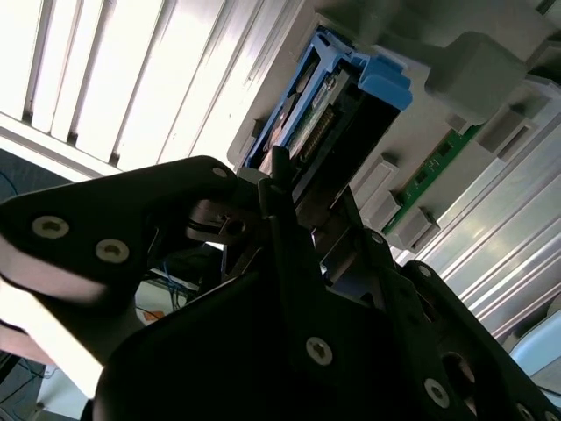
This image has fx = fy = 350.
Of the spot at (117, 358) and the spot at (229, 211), the spot at (117, 358) is higher.
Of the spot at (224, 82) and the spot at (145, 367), the spot at (224, 82) is lower.
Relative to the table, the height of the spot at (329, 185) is 17.7 cm.
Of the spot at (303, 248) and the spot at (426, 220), the spot at (426, 220) is lower.
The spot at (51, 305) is 24.9 cm above the table.
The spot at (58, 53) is 0.0 cm above the table.
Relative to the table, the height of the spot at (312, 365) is 25.5 cm.
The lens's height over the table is 29.5 cm.
